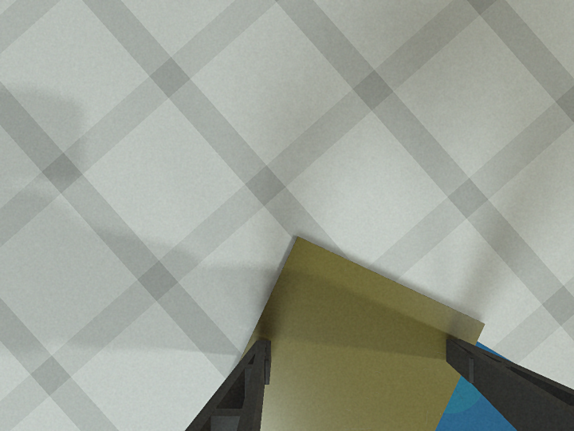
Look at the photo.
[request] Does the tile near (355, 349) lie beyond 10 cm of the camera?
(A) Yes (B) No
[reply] (A) Yes
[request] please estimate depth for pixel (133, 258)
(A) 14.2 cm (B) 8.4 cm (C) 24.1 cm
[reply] (A) 14.2 cm
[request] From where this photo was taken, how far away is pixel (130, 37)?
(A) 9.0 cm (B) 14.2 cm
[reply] (B) 14.2 cm
